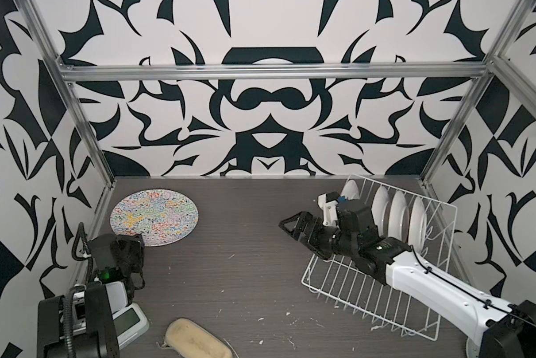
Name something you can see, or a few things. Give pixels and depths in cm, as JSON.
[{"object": "beige glasses case", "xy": [199, 346], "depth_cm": 81.7}]
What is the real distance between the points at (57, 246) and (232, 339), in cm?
57.2
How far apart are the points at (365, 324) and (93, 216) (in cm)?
96.3
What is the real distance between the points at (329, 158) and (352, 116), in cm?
18.1
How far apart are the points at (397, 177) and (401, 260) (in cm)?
77.6
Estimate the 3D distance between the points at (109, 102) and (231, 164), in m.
0.449
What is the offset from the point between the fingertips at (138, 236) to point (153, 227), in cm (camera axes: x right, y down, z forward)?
3.1, -2.4, 3.6
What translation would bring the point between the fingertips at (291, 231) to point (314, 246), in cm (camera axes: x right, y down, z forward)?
4.3, 2.7, -9.2
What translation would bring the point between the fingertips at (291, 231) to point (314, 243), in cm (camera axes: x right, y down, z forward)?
4.2, 2.1, -9.5
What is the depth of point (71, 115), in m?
1.043
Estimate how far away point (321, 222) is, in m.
0.749
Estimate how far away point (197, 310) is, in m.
0.942
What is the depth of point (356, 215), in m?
0.635
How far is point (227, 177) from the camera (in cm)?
127.9
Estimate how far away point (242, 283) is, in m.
0.980
